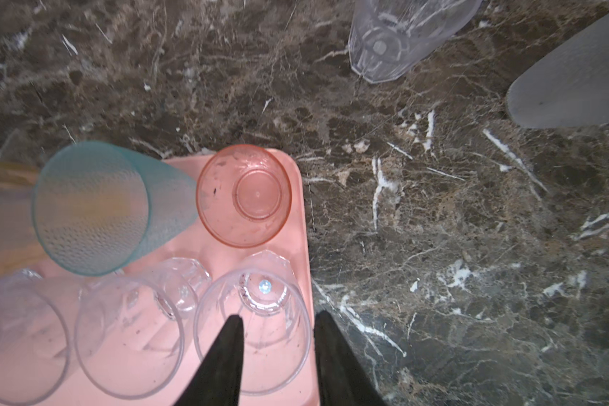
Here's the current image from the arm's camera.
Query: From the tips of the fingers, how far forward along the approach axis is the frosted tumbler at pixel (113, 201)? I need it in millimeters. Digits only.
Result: 72
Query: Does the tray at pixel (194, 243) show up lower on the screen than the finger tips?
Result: no
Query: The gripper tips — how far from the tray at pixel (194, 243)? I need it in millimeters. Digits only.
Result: 192
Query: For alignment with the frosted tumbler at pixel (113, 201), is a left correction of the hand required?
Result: yes
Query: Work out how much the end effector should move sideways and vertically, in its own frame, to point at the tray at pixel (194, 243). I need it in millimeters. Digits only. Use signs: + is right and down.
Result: (-90, 81)
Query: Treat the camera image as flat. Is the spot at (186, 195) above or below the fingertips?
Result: above
